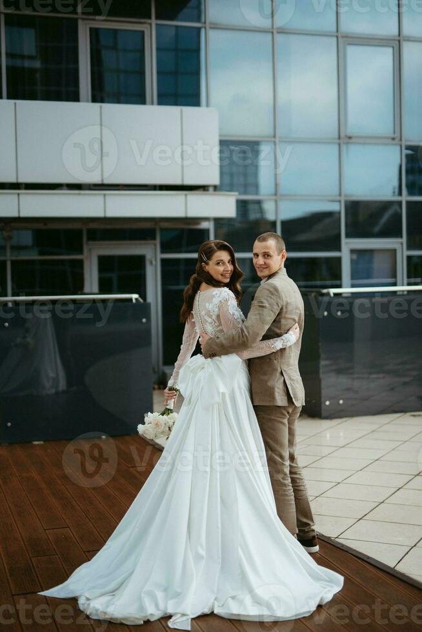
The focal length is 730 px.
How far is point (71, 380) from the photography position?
24.4 ft

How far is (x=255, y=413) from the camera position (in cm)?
389

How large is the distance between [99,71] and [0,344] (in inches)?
230

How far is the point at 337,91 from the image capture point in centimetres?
1249

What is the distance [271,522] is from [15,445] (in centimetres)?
438

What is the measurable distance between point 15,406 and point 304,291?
361 cm

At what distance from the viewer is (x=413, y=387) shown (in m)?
8.86

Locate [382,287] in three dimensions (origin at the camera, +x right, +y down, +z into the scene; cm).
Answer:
(197, -32, 832)

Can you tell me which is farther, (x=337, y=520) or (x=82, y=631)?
(x=337, y=520)

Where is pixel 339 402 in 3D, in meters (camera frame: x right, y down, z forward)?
(1.49, 1.00, 8.45)

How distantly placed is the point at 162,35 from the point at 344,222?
432cm

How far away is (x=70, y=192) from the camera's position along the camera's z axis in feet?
33.2

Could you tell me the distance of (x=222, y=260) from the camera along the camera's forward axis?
3.89 m

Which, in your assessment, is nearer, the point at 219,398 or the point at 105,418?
the point at 219,398

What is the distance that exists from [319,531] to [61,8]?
30.9ft

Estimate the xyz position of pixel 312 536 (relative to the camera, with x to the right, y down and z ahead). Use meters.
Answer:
(0.59, 1.27, 4.20)

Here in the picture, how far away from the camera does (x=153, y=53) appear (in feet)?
38.0

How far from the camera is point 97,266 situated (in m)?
11.5

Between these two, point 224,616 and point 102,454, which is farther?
point 102,454

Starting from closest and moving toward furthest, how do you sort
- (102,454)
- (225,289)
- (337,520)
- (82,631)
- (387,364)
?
(82,631)
(225,289)
(337,520)
(102,454)
(387,364)

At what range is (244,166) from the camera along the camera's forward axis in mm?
12062

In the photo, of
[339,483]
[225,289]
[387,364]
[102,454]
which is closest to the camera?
[225,289]

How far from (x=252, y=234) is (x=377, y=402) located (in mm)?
4386
